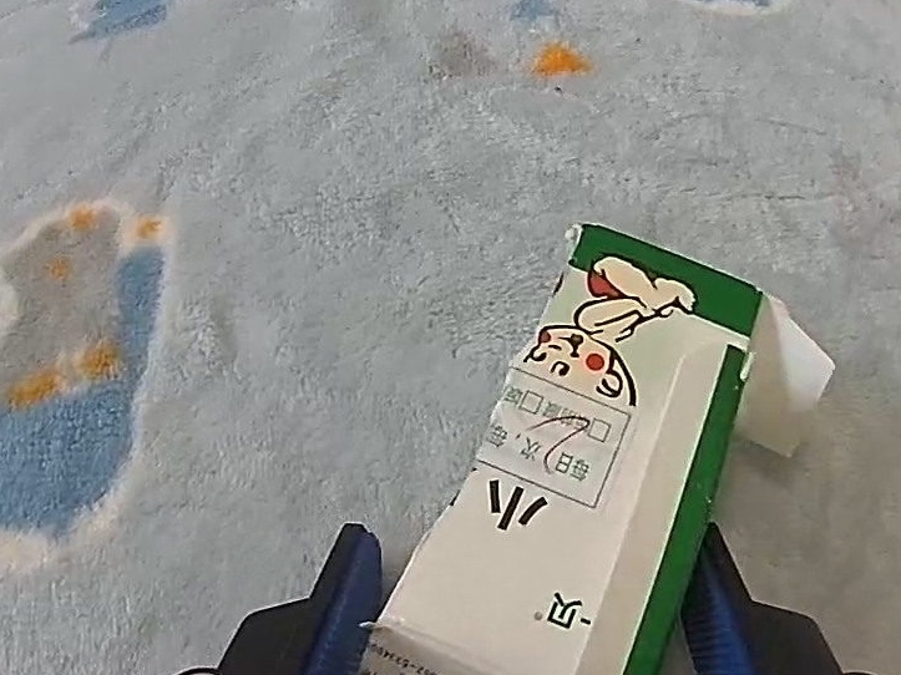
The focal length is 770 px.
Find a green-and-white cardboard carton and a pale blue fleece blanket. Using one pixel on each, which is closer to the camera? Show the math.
Green-and-white cardboard carton: at (587, 496), depth ≈ 10.9 cm
Pale blue fleece blanket: at (276, 147), depth ≈ 17.2 cm
Depths: 10.9 < 17.2
Answer: green-and-white cardboard carton
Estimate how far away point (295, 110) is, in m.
0.178
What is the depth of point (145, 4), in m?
0.202
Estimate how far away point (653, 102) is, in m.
0.191
